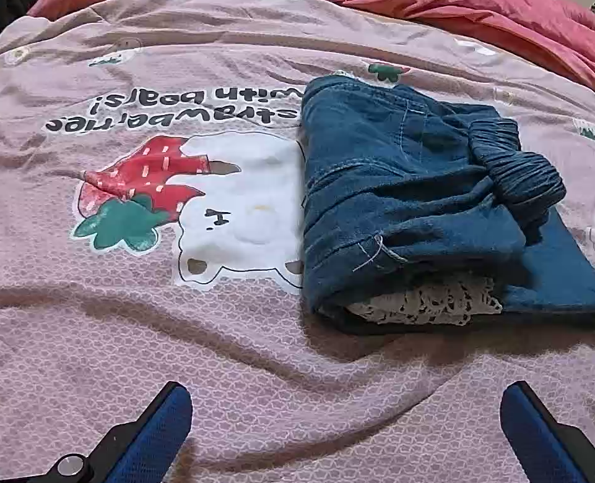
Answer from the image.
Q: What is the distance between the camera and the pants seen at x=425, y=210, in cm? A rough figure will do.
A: 14 centimetres
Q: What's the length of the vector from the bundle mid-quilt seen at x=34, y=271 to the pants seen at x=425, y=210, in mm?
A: 189 millimetres
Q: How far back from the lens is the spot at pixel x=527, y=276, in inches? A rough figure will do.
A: 7 inches
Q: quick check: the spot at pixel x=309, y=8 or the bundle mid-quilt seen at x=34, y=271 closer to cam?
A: The bundle mid-quilt seen at x=34, y=271
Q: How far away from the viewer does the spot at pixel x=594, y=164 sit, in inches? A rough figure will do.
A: 13 inches
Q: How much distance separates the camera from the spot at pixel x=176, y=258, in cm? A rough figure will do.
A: 18 centimetres
